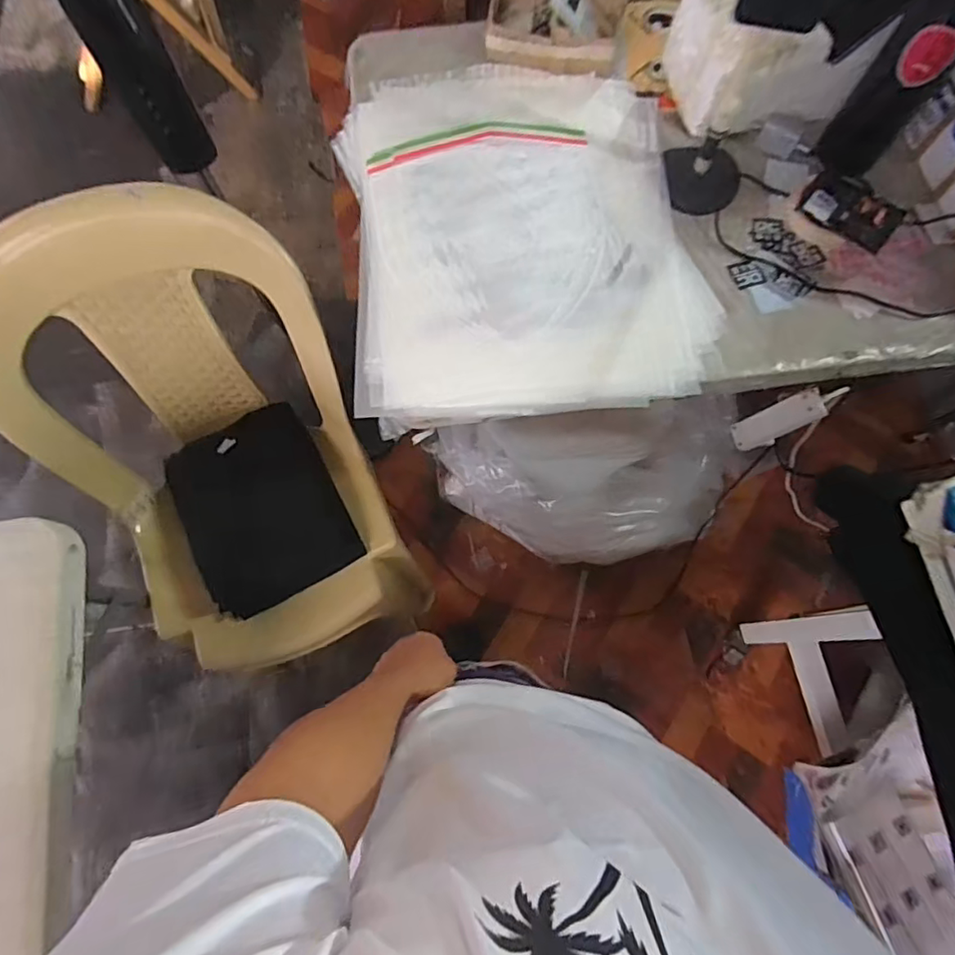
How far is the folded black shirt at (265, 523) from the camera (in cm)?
90.4
